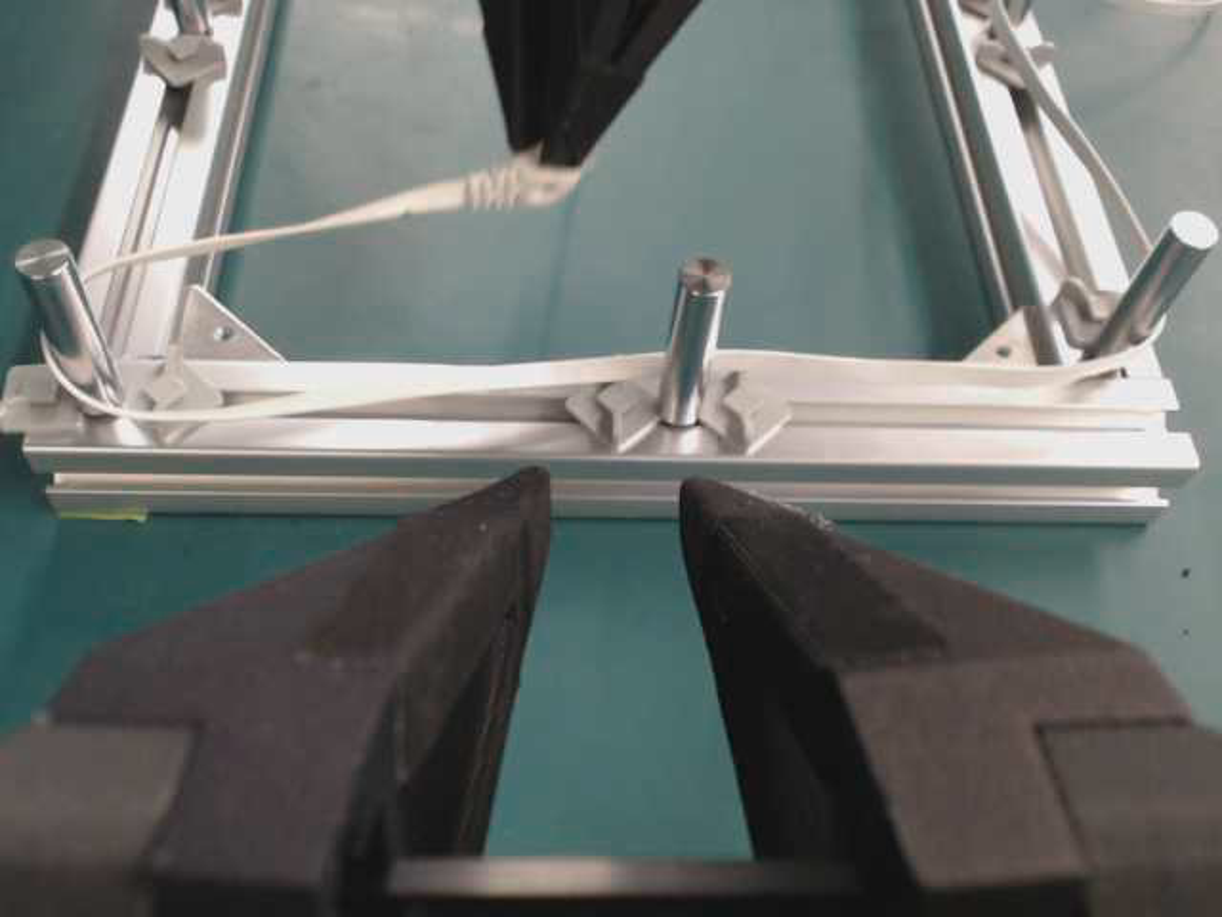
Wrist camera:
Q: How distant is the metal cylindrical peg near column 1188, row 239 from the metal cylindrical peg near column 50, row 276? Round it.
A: 11 in
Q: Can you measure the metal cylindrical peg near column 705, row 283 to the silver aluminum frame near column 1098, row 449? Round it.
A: 5 in
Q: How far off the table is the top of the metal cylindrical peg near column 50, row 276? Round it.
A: 3 in
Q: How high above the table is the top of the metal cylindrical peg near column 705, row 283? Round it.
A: 3 in
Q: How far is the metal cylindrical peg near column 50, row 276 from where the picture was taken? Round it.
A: 10 in
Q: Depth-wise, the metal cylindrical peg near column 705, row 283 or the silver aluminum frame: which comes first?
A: The metal cylindrical peg
